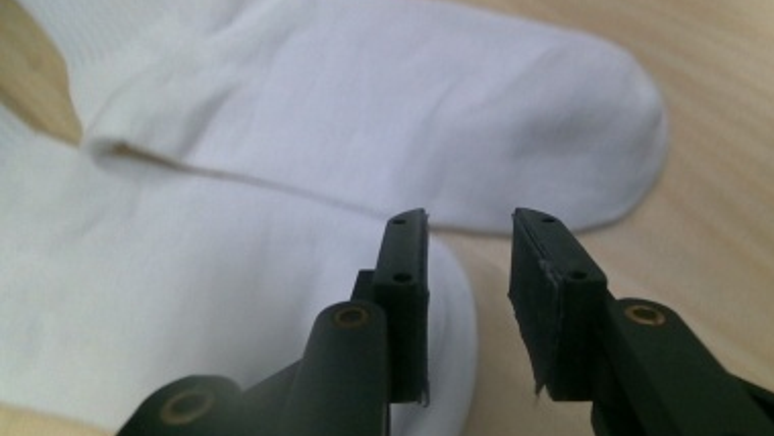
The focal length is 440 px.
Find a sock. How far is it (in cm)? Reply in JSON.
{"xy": [385, 102], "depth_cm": 15.3}
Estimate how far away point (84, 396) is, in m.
0.13
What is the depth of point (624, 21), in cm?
15.6
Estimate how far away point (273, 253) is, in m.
0.14
